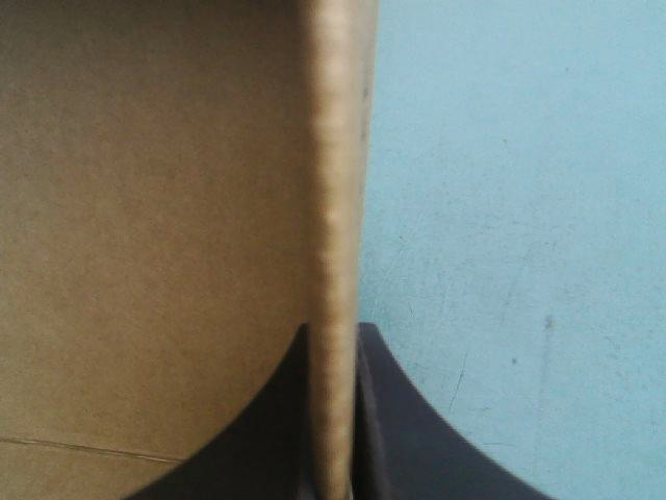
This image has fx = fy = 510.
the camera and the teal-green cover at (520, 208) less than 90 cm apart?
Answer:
Yes
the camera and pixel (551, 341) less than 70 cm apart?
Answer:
Yes
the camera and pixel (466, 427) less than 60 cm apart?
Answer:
Yes
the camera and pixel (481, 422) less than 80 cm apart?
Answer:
Yes
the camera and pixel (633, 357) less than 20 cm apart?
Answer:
No
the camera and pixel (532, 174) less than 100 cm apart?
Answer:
Yes
